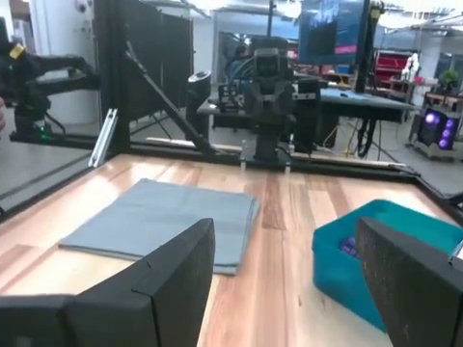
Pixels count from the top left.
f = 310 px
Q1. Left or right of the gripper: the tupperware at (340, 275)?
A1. Right.

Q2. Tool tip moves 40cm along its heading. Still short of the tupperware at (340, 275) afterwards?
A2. No.

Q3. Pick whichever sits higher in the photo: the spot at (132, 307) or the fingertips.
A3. The fingertips.

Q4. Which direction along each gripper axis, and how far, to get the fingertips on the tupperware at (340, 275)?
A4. Right by 8.1cm, down by 16.4cm, forward by 18.2cm.

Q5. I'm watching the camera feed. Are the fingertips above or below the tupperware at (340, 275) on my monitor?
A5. Above.

